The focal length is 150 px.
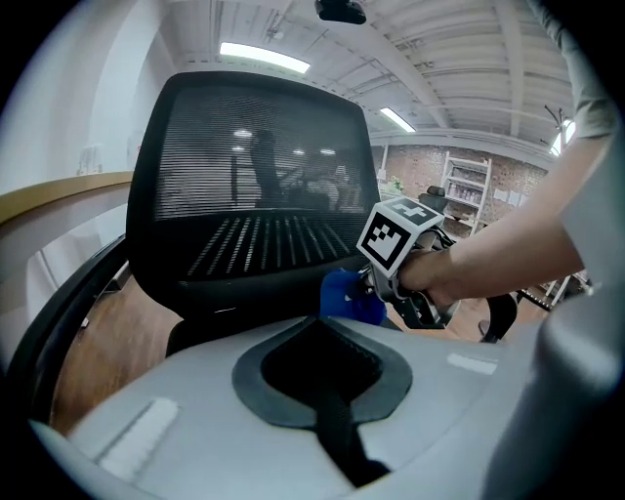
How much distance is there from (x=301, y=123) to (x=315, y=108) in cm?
6.6

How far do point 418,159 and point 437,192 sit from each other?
2197 millimetres

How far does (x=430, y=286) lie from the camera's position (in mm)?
136

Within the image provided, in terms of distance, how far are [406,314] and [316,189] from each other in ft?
0.84

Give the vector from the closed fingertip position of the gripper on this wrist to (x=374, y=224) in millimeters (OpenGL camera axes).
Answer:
(67, 80, -63)

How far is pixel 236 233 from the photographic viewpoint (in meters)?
0.23

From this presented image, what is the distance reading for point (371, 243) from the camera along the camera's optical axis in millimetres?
179

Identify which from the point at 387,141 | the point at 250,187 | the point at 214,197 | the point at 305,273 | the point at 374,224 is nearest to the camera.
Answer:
the point at 374,224

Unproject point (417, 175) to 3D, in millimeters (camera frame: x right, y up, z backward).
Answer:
(3064, 2082, -3568)

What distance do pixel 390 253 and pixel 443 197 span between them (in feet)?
9.68

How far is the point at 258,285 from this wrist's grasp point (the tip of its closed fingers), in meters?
0.21

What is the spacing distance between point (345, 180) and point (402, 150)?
525.1 centimetres

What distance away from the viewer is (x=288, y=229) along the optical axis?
27.0cm

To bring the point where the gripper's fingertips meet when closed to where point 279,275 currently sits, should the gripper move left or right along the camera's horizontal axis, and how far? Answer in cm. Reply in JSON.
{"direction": "left", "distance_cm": 7.7}

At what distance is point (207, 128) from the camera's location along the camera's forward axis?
176mm

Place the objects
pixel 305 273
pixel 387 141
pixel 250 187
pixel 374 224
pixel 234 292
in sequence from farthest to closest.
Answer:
pixel 387 141
pixel 305 273
pixel 234 292
pixel 250 187
pixel 374 224

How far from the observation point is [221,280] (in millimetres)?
234

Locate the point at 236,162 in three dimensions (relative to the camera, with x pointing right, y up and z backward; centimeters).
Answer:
(-12.6, 13.8, -20.9)

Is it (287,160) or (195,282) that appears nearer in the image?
(195,282)

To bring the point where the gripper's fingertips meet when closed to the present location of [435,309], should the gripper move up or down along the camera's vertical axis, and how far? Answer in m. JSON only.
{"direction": "down", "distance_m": 0.022}

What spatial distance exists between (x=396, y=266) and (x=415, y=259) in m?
0.03

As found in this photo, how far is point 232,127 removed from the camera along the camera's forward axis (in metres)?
0.20

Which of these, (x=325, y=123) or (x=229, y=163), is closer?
(x=229, y=163)

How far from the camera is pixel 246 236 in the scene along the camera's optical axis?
0.774 ft

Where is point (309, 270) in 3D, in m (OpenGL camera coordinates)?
(-0.009, -0.053, -0.324)

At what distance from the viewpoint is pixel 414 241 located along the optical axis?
130 mm

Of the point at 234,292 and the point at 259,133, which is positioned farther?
the point at 234,292
